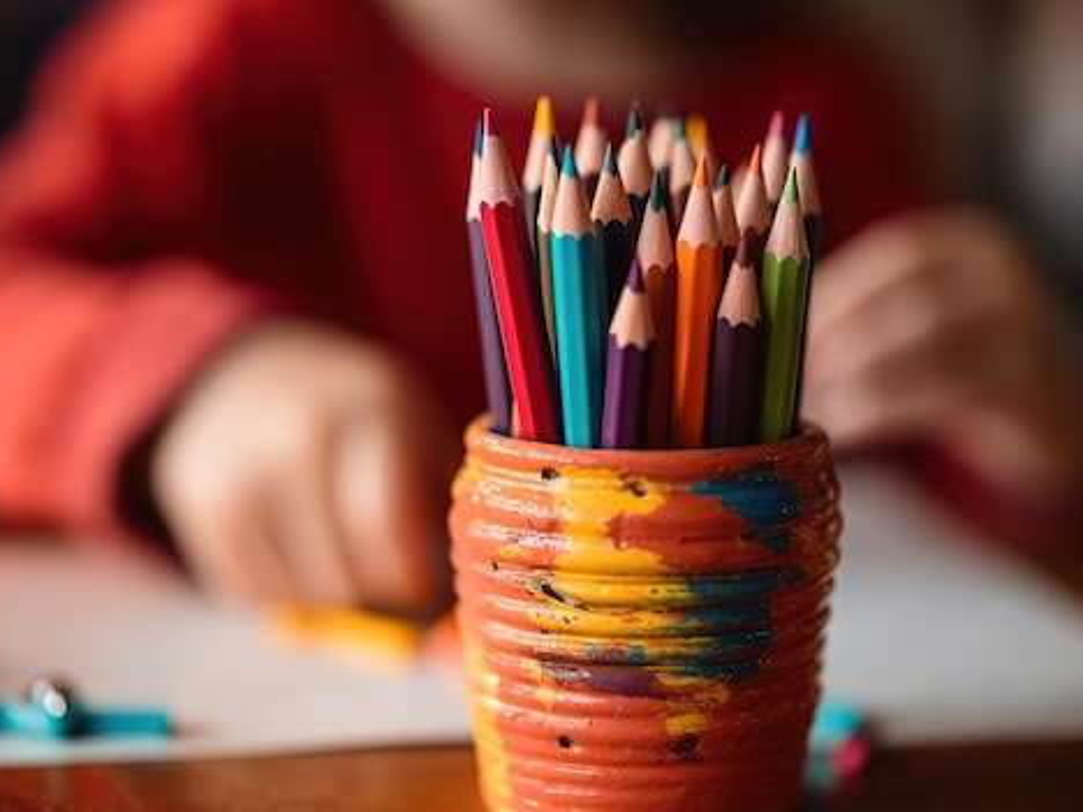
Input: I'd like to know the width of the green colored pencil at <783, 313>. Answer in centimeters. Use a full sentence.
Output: To grasp the green colored pencil at <783, 313>, the gripper must open about 0.7 centimeters.
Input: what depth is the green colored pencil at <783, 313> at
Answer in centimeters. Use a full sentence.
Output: The estimated depth of the green colored pencil at <783, 313> from the camera is 33.9 centimeters.
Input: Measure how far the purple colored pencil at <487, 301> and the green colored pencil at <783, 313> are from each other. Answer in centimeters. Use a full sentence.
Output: The 3D distance between the purple colored pencil at <487, 301> and the green colored pencil at <783, 313> comes to 4.8 centimeters.
